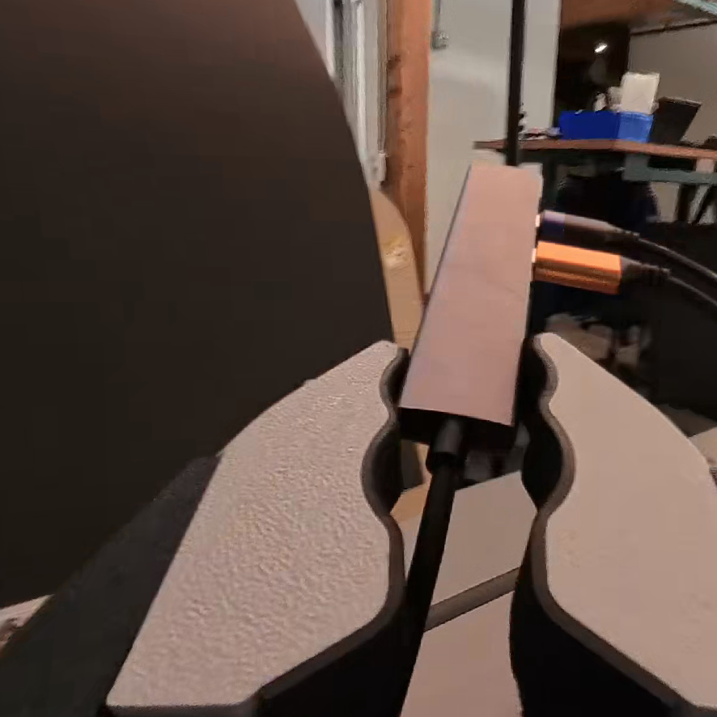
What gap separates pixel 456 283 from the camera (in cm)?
13.6

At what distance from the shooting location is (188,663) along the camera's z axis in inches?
2.69

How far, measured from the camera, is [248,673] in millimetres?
67

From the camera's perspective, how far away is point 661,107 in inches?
103.53

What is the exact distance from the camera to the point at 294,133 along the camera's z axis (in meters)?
0.452

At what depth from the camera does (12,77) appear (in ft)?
1.265

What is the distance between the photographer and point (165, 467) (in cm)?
36.7

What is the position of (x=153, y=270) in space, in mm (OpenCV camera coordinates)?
(-107, -46, 387)

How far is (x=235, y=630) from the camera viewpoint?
7.1cm

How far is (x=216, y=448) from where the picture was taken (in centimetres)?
38.1
